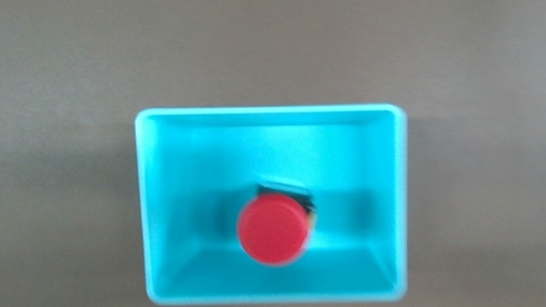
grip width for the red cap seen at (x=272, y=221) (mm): 37
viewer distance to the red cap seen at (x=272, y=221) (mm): 220
